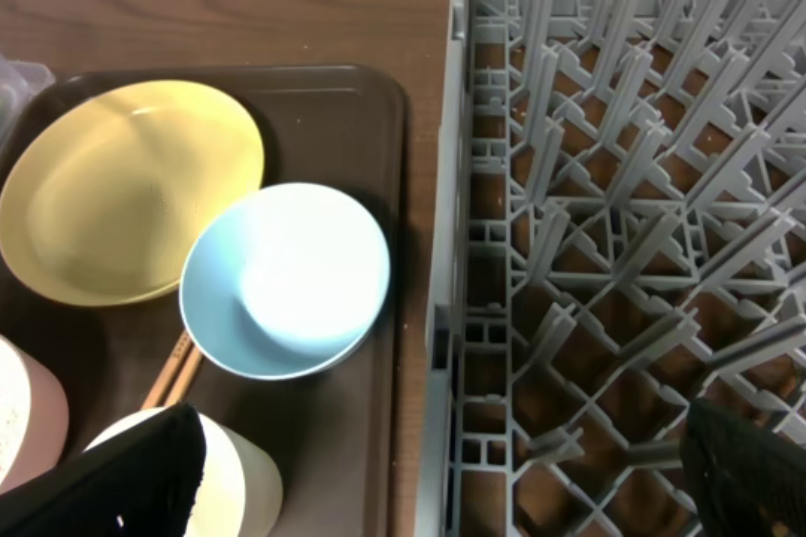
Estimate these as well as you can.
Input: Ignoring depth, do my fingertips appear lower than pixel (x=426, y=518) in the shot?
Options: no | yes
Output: no
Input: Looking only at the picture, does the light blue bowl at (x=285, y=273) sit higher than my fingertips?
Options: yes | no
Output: yes
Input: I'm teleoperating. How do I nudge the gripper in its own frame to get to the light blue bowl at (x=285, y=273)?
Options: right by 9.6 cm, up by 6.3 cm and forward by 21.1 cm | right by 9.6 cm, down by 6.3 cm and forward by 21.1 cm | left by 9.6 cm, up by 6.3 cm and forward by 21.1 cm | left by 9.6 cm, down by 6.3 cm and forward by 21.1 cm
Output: left by 9.6 cm, down by 6.3 cm and forward by 21.1 cm
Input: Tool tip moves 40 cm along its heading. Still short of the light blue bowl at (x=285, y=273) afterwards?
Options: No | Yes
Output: No
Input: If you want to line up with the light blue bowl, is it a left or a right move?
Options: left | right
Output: left
